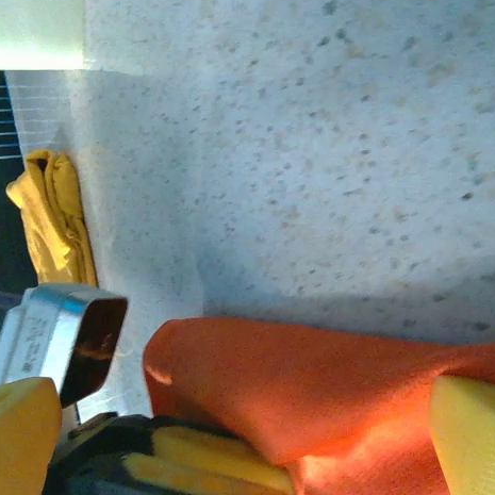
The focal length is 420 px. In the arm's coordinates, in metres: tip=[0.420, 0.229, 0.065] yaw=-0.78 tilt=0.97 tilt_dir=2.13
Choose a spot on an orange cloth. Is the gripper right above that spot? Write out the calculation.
Orange cloth: pixel (328, 403)
Going straight down, the gripper lands at: (384, 334)
Gap right in the image ≈ -0.009 m
Gap up in the image ≈ -0.023 m
Image right, in the arm's axes = (cos(yaw), sin(yaw)) = (cos(-0.78), sin(-0.78)) = (0.711, -0.703)
Image up, in the arm's axes = (-sin(yaw), cos(yaw)) = (0.703, 0.711)
Move = gap right × image right + gap up × image up = -0.009 × (0.711, -0.703) + (-0.023) × (0.703, 0.711) = (-0.023, -0.010) m
Goal = tip + move = (0.420, 0.229) + (-0.023, -0.010) = (0.397, 0.219) m
Length of the move = √((-0.023)² + (-0.010)²) = 0.025 m
Lined up (within 0.02 m)? 0.025 ≥ 0.02, so no
